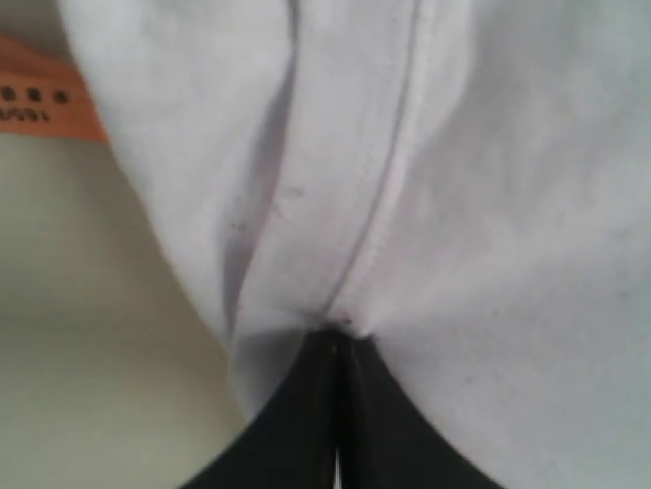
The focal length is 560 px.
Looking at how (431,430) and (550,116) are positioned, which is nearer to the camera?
(431,430)

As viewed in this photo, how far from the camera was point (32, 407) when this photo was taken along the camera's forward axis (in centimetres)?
15.8

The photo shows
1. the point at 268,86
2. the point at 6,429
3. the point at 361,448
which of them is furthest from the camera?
the point at 6,429

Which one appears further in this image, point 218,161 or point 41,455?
point 41,455

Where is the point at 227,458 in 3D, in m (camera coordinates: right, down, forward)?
(-0.012, 0.027, 0.073)

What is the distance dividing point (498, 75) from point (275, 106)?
0.045m

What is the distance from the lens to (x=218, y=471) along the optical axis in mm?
69

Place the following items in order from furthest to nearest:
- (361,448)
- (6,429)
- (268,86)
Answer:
(6,429)
(268,86)
(361,448)

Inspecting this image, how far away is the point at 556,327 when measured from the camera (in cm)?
13.1

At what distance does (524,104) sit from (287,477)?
84 millimetres

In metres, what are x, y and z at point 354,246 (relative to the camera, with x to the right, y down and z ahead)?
(0.006, 0.000, 0.117)

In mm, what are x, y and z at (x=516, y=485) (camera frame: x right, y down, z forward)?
(49, 61, 145)

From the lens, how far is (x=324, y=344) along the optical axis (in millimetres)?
108

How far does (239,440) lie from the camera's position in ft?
0.253

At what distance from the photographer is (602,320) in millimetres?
131

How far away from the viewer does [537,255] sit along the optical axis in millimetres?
122

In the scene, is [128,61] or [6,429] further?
[6,429]

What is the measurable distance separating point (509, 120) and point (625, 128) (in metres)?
0.024

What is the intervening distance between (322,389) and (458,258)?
0.046 m

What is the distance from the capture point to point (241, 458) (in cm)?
7.2

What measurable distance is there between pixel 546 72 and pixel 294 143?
52 mm

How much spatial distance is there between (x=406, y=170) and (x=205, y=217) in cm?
4.2

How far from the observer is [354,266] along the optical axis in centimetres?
11.9
